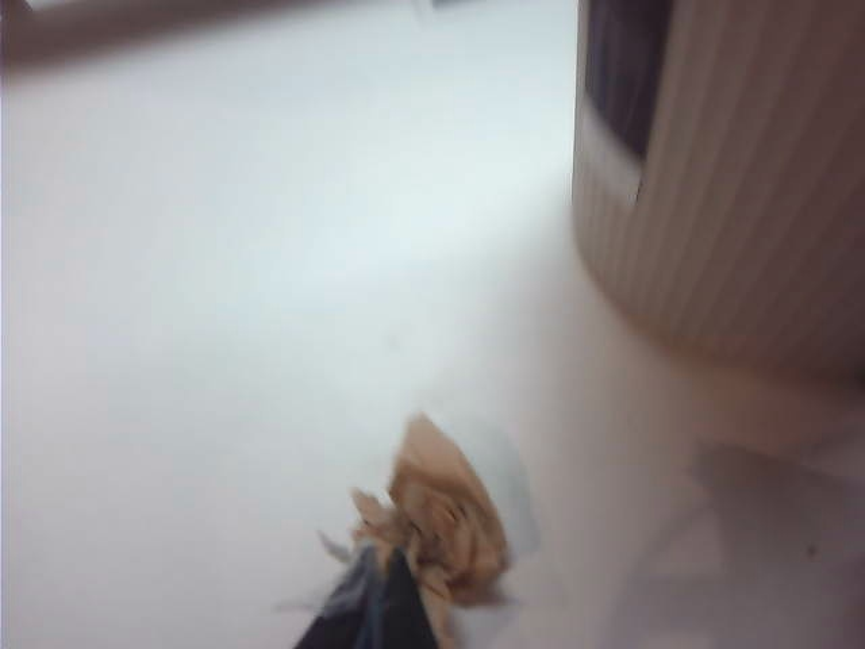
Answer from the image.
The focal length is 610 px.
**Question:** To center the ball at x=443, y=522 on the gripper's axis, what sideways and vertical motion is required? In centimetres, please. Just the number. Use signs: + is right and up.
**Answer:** (0.8, -9.3)

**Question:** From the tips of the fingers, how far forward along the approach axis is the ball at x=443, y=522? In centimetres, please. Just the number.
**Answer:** 9.7

